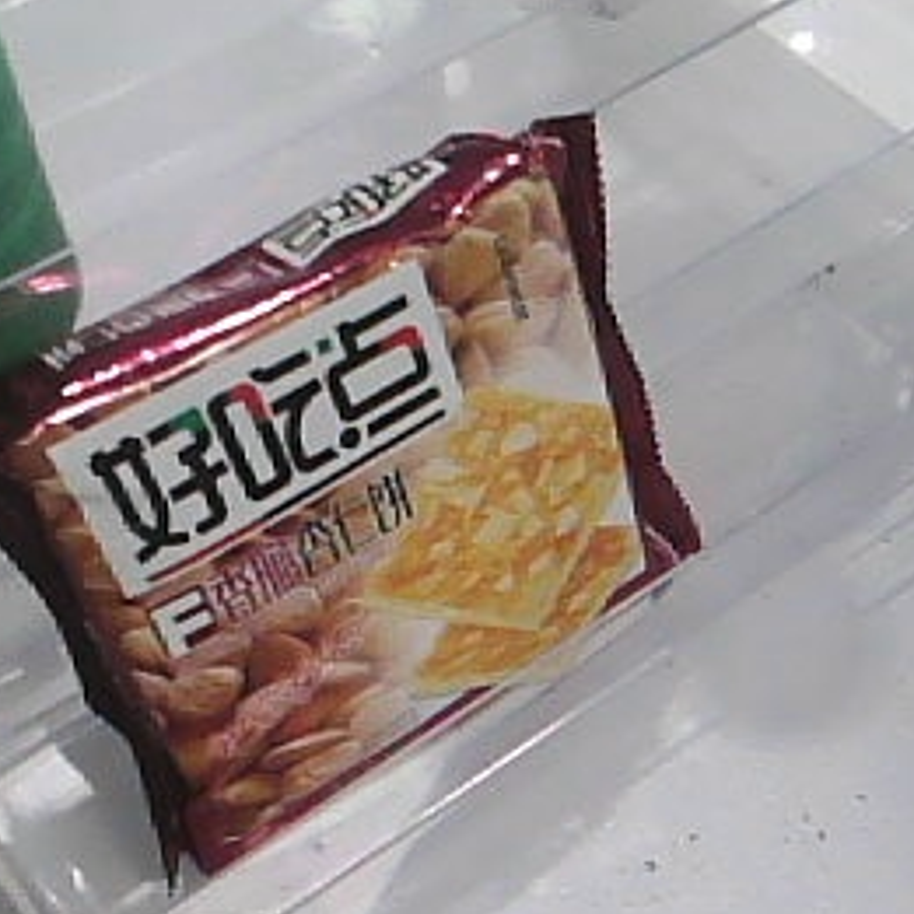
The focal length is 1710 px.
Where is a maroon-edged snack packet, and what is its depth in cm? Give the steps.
Location: (323, 495)
Edge pixels: (67, 647), (616, 330)
Size in pixels = √((616 - 67)² + (647 - 330)²) = 634 px
Actual size ≈ 13.5 cm
Distance = focal length × actual size / size in pixels = 1710 × 13.5 / 634 = 36.4 cm
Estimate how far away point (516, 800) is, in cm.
40.8
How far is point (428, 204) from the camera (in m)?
0.338
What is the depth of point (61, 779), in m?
0.410
